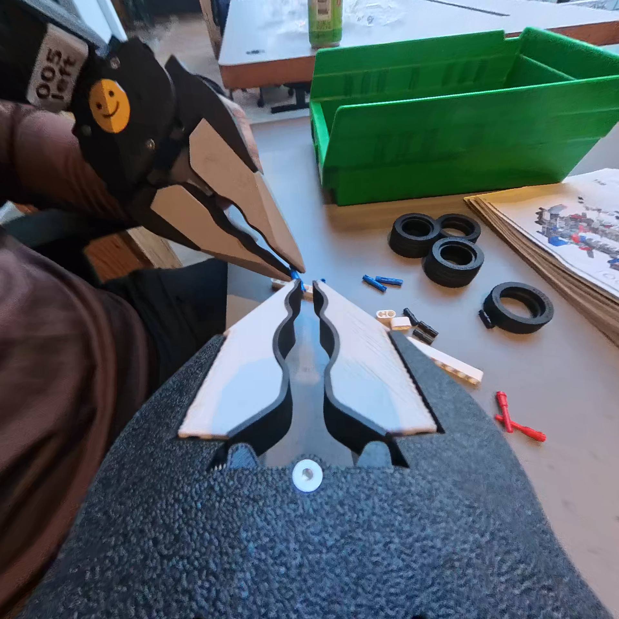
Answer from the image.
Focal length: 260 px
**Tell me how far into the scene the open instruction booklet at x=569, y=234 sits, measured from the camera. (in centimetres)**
About 23.7 centimetres

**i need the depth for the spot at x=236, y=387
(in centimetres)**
About 7.5 centimetres

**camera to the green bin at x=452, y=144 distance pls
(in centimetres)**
About 25.7 centimetres

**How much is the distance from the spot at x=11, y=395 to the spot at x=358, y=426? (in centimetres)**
About 22.8 centimetres

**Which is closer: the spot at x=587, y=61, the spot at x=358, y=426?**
The spot at x=358, y=426

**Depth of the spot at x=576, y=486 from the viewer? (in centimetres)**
About 14.4 centimetres

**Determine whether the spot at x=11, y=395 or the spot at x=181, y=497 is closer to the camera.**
The spot at x=181, y=497

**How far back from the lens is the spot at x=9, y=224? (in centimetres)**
About 37.0 centimetres

